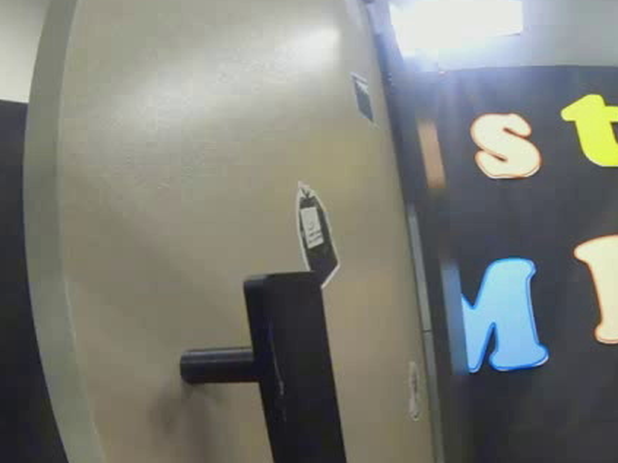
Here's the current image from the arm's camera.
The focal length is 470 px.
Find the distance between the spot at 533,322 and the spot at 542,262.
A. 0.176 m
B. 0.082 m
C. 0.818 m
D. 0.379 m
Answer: A.
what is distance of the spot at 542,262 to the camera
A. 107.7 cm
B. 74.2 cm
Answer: A.
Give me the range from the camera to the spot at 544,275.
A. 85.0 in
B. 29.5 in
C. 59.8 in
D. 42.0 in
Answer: D.
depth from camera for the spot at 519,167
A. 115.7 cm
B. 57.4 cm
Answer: A.
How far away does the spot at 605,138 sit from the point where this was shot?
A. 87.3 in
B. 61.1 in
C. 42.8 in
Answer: C.
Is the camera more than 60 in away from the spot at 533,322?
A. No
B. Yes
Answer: A.
